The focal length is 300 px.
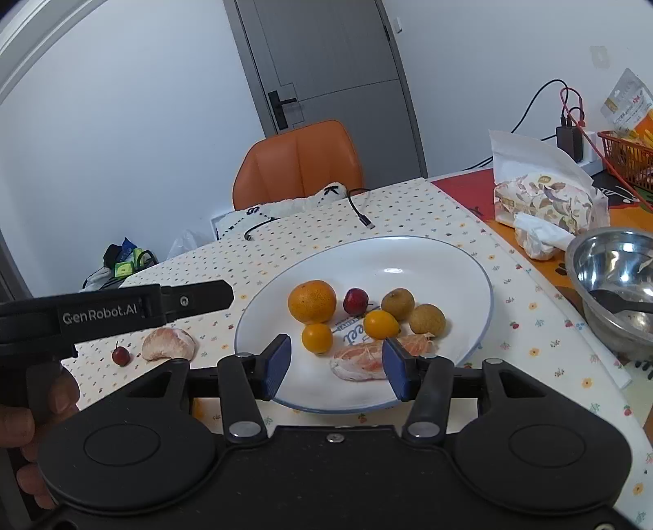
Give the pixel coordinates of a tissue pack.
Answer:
(546, 204)

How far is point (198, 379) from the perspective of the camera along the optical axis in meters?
0.082

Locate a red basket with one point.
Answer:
(628, 159)

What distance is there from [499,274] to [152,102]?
6.511 ft

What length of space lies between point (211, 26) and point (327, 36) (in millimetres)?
700

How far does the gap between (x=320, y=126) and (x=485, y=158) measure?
0.688 metres

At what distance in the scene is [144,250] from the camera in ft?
5.703

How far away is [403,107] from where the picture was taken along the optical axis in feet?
5.298

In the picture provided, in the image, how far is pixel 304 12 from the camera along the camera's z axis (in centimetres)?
127.6

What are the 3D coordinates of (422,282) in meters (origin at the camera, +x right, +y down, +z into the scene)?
(0.079, 0.012, 0.271)

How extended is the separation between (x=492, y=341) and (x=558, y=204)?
0.587 ft

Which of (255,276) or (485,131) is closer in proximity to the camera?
(255,276)

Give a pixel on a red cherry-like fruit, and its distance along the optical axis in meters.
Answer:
(355, 300), 0.261 meters

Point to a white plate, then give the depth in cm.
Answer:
(456, 268), 24.6 cm

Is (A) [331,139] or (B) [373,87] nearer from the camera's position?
(A) [331,139]

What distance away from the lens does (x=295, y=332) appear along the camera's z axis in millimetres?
271

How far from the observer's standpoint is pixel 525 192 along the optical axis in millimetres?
296

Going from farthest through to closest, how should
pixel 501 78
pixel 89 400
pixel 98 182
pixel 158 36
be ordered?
1. pixel 98 182
2. pixel 158 36
3. pixel 501 78
4. pixel 89 400

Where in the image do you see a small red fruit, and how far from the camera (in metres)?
(120, 355), 0.300 metres

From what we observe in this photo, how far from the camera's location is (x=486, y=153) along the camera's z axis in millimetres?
1071

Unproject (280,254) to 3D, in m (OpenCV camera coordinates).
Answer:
(-0.083, -0.023, 0.455)

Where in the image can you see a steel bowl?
(612,286)

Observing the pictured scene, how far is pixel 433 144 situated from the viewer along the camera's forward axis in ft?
5.104
